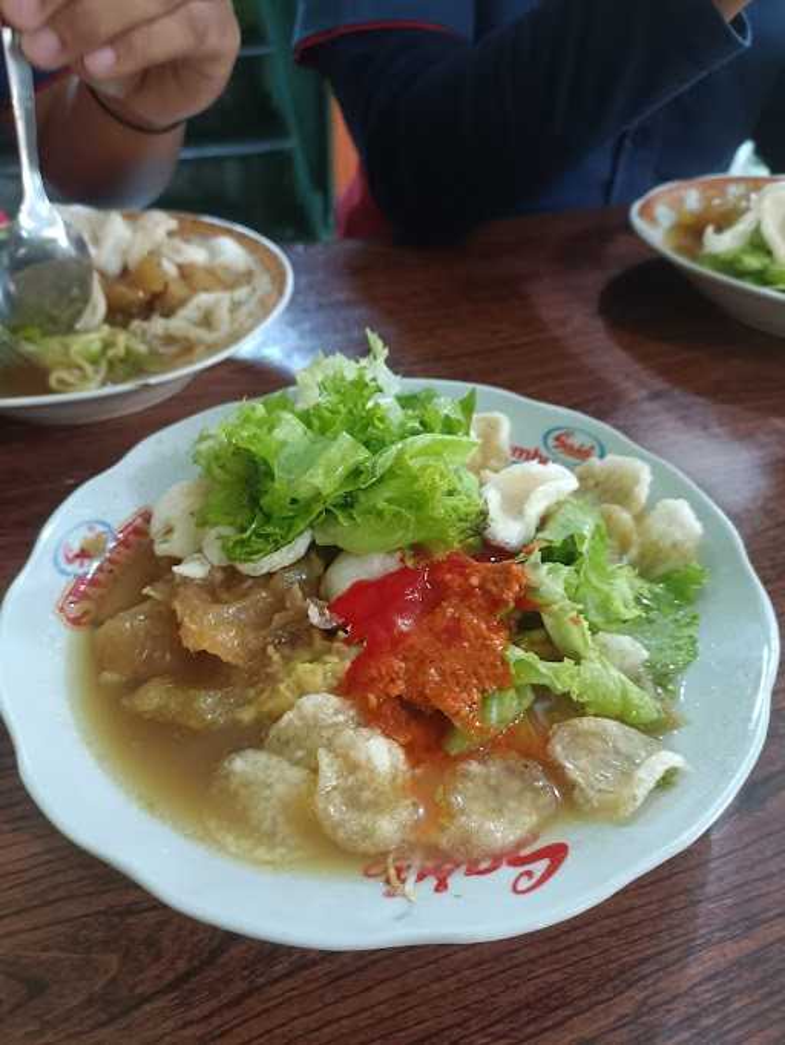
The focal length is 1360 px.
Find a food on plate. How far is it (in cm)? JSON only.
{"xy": [399, 628], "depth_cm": 40.6}
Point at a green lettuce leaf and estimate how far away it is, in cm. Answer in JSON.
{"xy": [342, 463], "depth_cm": 42.1}
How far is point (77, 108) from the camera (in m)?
0.700
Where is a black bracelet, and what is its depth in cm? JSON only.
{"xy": [129, 121], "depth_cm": 68.0}
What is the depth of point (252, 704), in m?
0.408
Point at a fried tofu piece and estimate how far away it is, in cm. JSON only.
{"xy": [244, 612], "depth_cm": 42.2}
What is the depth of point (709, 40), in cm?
61.4
